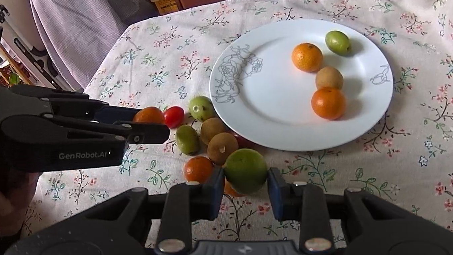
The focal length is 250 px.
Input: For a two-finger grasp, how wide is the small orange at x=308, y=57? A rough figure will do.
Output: Around 0.04 meters.
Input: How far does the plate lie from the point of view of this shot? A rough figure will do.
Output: Around 0.27 meters.
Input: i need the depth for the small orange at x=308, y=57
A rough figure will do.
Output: Around 0.26 meters.
